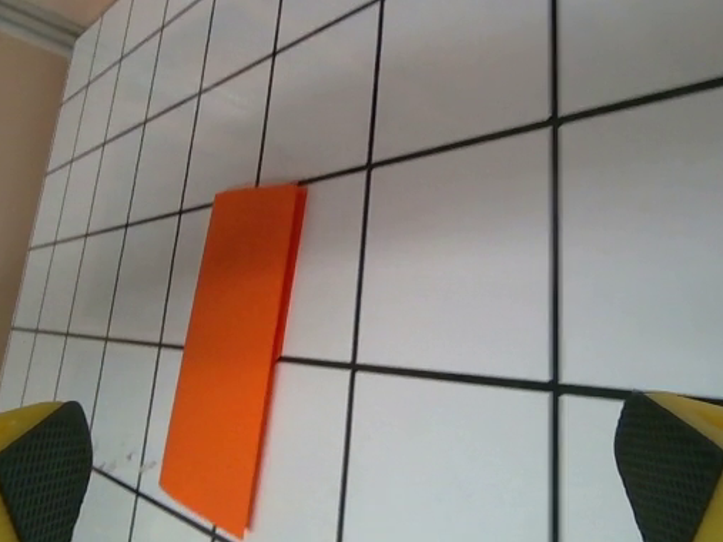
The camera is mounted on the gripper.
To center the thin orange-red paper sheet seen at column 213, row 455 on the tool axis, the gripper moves 0.078 meters left and 0.200 meters down.
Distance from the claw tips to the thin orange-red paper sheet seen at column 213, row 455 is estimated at 0.271 meters.
